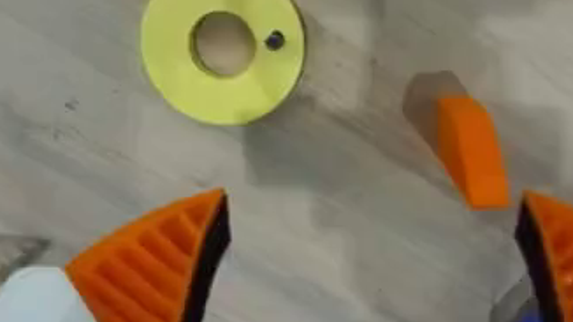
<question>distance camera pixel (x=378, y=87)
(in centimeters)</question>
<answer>38 centimeters</answer>
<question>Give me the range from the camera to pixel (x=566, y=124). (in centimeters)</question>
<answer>38 centimeters</answer>
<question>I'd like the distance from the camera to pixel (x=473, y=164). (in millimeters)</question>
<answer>310 millimeters</answer>
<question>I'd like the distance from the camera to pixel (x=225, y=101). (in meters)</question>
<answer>0.37 meters</answer>
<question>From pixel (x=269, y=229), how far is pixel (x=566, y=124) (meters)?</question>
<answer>0.19 meters</answer>
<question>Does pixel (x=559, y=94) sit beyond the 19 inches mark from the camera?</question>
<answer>No</answer>
